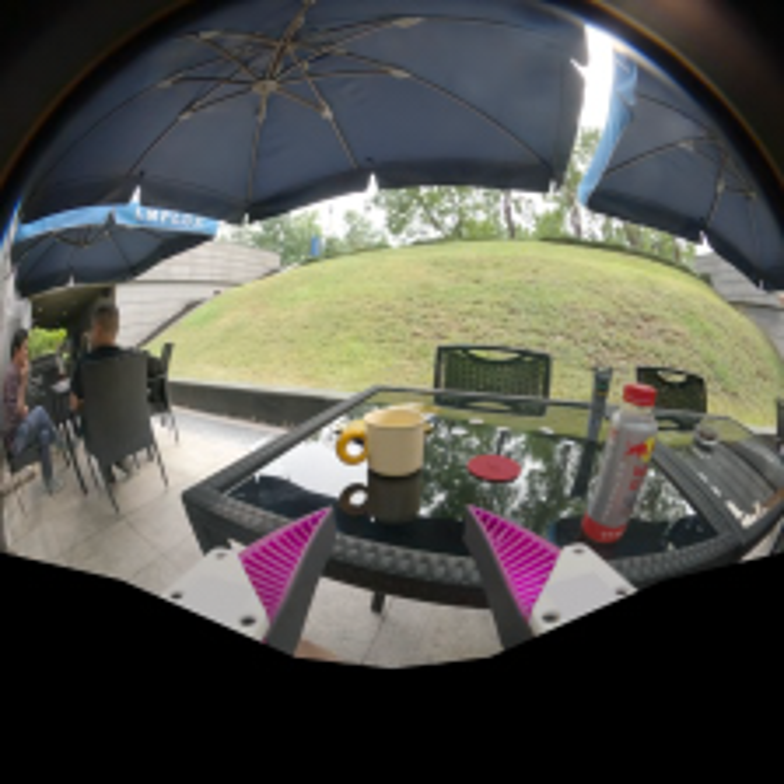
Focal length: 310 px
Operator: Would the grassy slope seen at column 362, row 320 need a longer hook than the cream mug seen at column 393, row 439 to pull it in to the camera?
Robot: Yes.
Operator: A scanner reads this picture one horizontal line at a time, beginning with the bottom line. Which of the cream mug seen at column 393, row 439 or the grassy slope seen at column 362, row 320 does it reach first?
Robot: The cream mug.
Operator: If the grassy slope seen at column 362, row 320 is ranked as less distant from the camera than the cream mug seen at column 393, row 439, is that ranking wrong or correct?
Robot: Wrong.
